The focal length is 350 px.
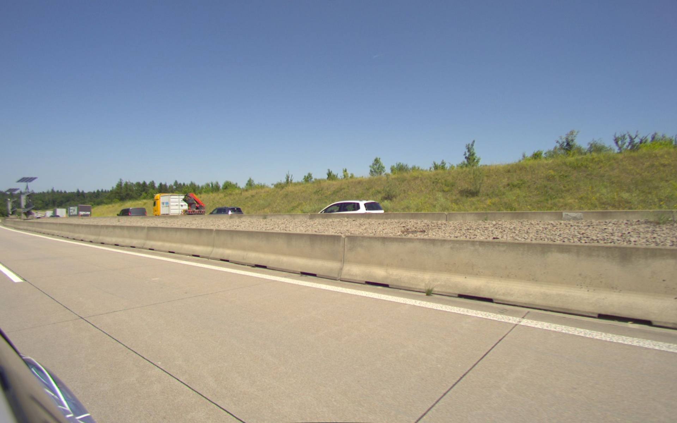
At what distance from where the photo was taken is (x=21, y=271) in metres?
9.76

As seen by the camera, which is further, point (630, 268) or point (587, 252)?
point (587, 252)

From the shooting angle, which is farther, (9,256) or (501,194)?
(501,194)

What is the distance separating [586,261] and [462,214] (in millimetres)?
5304

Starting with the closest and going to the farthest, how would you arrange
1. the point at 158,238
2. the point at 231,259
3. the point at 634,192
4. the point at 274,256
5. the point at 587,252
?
the point at 587,252 → the point at 274,256 → the point at 231,259 → the point at 158,238 → the point at 634,192

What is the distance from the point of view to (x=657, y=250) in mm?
4696

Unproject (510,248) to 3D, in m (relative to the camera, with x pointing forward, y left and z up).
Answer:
(5.86, -2.95, -0.61)

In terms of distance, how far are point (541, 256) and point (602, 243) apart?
2.63 ft

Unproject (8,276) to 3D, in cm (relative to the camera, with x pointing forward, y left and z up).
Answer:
(924, 851, -169)

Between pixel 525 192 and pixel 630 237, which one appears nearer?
pixel 630 237

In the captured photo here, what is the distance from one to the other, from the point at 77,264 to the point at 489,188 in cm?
3098

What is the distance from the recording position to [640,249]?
4786mm

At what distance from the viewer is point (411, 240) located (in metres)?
6.99

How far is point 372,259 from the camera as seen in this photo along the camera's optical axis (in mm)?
7526

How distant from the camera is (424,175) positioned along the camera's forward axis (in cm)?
3942

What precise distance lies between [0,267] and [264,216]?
9166 millimetres

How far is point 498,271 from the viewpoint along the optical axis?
5956 mm

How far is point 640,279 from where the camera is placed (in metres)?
4.79

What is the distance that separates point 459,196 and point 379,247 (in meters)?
28.1

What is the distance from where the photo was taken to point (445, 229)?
9000 millimetres

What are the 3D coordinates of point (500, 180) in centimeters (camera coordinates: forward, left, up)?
(3259, -1551, 268)

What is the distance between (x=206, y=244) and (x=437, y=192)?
90.6ft

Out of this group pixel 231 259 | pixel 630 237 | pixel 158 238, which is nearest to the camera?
pixel 630 237
